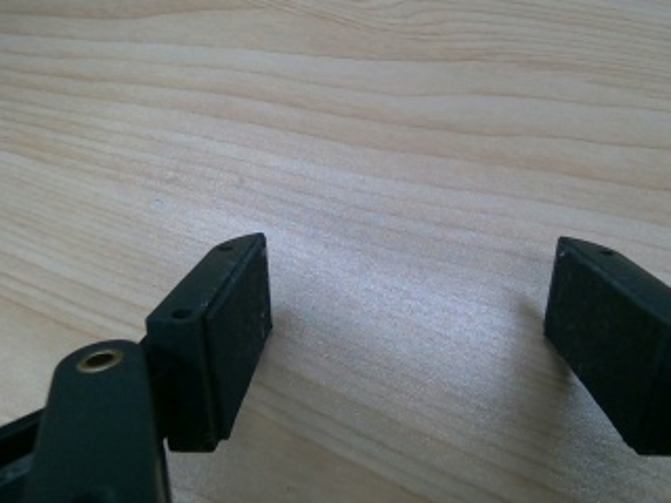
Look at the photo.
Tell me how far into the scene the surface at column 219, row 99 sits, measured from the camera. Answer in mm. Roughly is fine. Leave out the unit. 143
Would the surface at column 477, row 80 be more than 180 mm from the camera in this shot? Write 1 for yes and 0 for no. 0
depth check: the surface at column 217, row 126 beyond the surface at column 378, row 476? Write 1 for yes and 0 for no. 1
